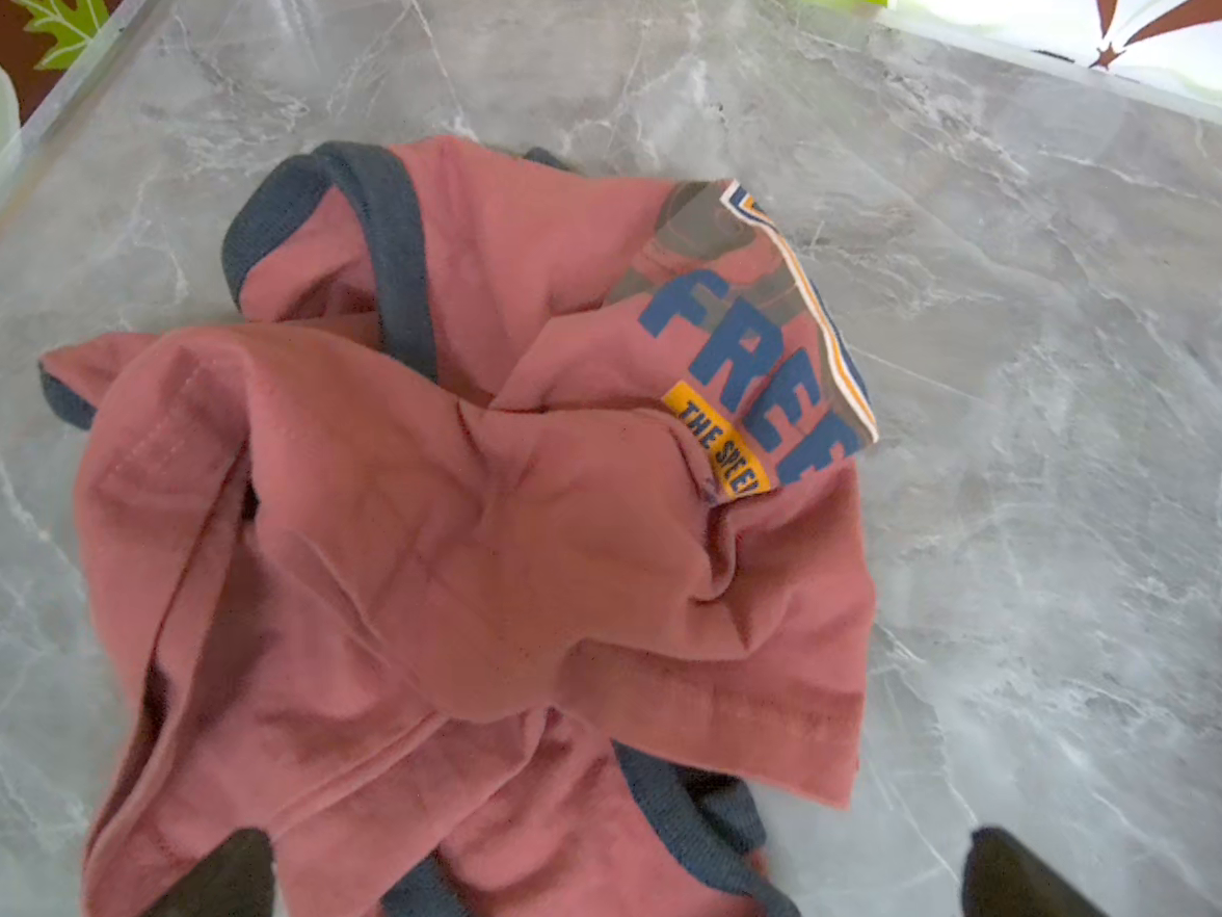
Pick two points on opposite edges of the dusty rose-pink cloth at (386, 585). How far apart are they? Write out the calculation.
Real size ≈ 20.6 cm
Edges: (92, 608), (862, 548)
Size in the image = √((862 - 92)² + (608 - 548)²) = 772 px
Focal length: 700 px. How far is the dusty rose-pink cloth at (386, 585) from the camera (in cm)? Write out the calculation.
Depth = focal length × real size / size in the image = 700 × 20.6 / 772 = 18.7 cm
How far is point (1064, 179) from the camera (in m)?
0.310
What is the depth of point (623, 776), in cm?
20.4
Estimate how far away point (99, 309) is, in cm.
25.4
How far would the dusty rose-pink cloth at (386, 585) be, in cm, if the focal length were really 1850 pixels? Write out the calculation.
Depth = focal length × real size / size in the image = 1850 × 20.6 / 772 = 49.4 cm
